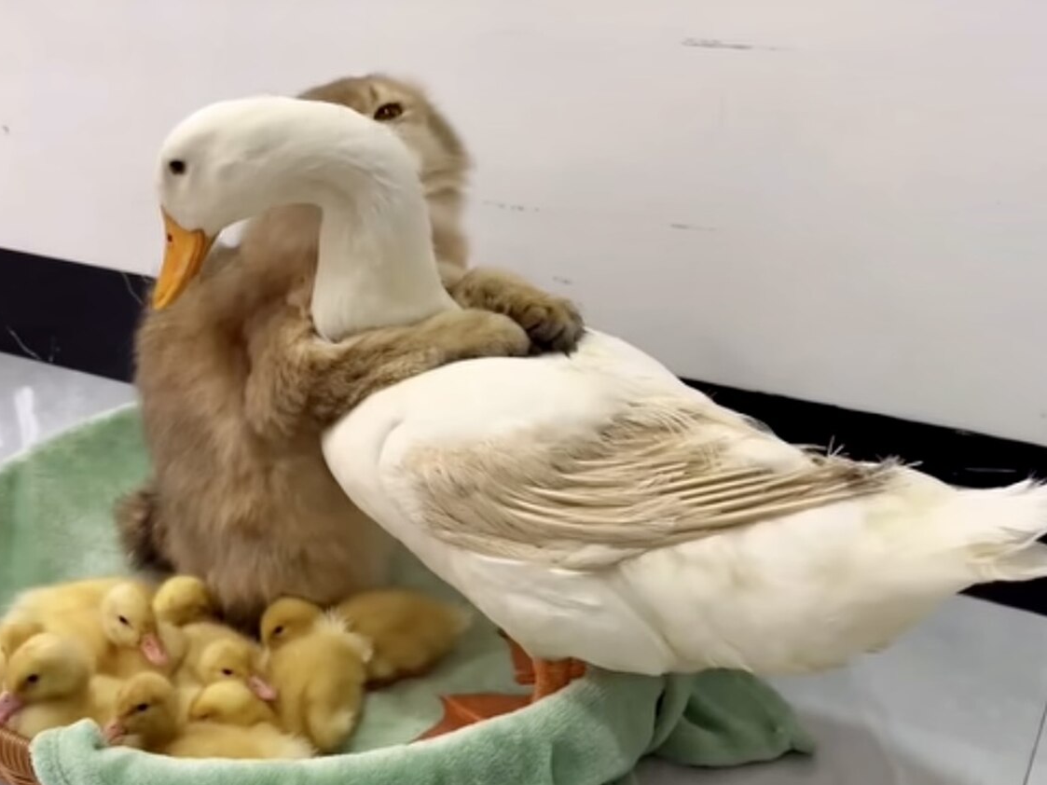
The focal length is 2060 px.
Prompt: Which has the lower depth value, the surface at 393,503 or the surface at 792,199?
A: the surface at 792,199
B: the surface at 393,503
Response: B: the surface at 393,503

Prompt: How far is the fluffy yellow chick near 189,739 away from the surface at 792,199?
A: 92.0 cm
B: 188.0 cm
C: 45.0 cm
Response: C: 45.0 cm

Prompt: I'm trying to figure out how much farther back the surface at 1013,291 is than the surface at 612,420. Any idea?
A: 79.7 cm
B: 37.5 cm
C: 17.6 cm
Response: C: 17.6 cm

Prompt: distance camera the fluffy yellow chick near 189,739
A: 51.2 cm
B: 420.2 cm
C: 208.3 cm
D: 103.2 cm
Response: D: 103.2 cm

